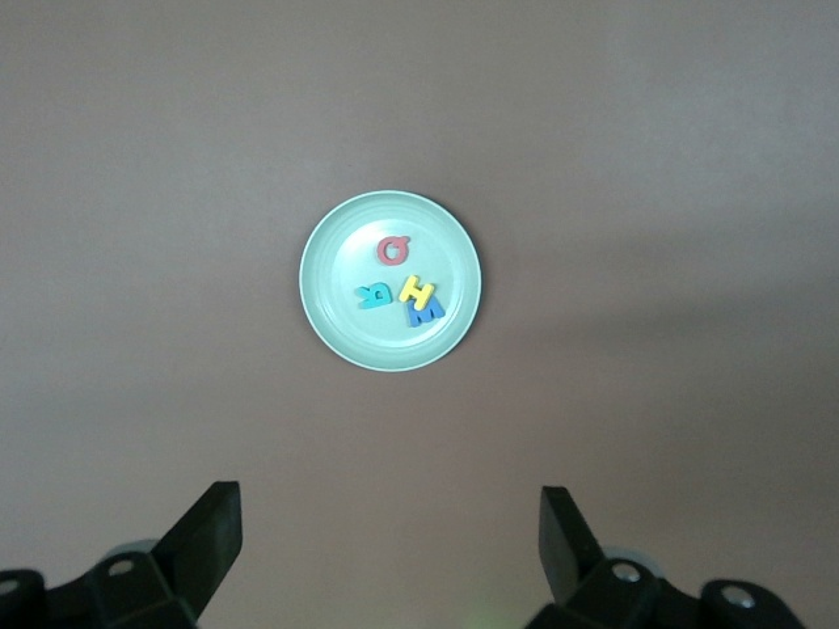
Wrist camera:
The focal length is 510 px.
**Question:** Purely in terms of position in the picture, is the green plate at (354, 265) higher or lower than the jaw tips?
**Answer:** Higher

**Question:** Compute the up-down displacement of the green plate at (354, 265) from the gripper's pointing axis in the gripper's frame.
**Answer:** Up 0.088 meters

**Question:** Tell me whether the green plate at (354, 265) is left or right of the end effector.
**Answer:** Left

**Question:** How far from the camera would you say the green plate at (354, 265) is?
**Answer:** 0.575 meters

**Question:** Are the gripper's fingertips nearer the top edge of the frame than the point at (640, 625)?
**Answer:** Yes

